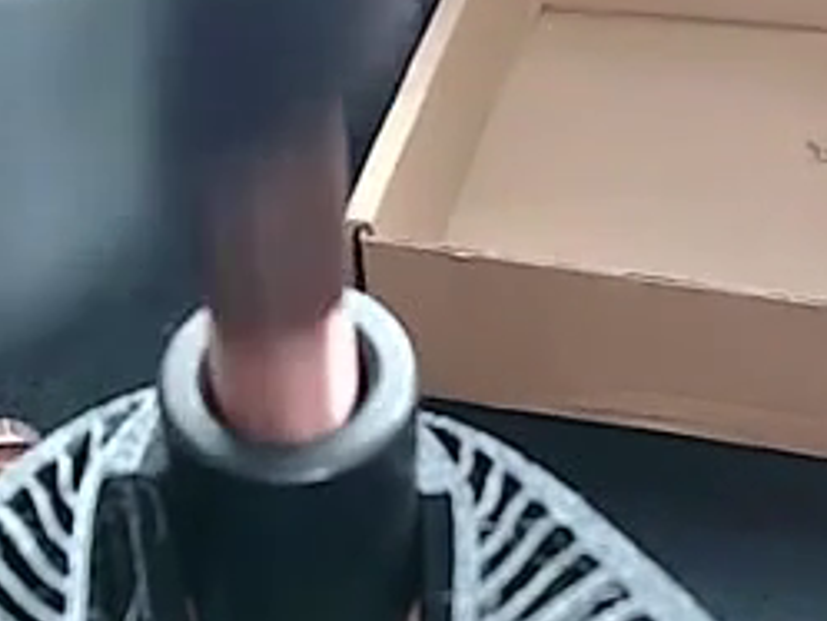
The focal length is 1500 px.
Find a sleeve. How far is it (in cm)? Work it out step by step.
Pixel: (283, 566)
Edge pixels: (166, 534), (422, 518)
Apparent size = √((422 - 166)² + (534 - 518)²) = 256 px
Physical size ≈ 2.0 cm
Distance from the camera = focal length × physical size / apparent size = 1500 × 2.0 / 256 = 11.7 cm
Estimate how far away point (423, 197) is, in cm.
31.9
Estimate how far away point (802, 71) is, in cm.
37.7
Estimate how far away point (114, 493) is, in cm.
11.5
